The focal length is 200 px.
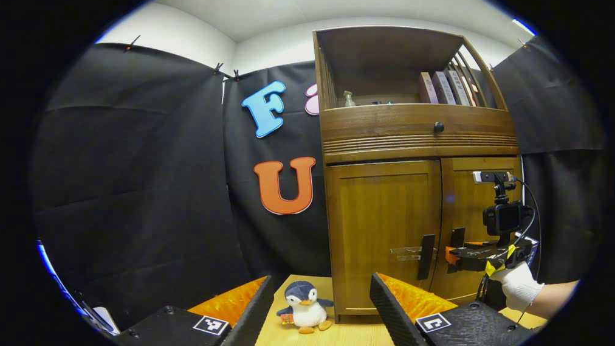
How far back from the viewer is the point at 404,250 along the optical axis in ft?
1.269

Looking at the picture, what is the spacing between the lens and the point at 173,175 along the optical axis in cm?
61.0

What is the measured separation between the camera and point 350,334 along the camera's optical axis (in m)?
0.395

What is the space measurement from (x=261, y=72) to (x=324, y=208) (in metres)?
0.909

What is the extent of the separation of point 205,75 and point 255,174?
65.4 centimetres

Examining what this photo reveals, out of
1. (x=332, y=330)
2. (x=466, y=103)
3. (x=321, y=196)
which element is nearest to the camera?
(x=332, y=330)

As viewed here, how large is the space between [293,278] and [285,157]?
0.675 m

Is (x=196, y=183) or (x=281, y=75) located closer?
(x=196, y=183)

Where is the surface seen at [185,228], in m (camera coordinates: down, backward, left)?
(0.225, -0.613, 0.473)

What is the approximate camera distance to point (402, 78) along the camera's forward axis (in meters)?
0.718

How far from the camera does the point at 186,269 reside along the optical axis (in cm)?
55.6

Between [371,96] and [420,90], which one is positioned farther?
[371,96]

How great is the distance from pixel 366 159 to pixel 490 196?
34.9 centimetres

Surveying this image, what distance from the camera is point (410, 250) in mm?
382

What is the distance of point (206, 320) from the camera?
60mm

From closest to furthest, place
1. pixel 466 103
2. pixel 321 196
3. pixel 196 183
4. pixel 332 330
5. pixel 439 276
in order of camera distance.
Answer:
pixel 439 276 → pixel 332 330 → pixel 466 103 → pixel 196 183 → pixel 321 196

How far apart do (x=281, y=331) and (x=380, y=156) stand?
675 millimetres

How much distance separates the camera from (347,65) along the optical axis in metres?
0.718

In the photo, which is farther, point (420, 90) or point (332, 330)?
point (420, 90)

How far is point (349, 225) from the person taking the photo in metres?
0.424

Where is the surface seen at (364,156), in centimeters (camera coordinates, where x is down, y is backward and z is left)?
(-4.2, -40.9, -12.3)

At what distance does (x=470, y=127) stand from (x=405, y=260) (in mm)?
413

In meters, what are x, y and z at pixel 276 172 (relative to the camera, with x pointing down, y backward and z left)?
(-0.005, -0.908, 0.145)
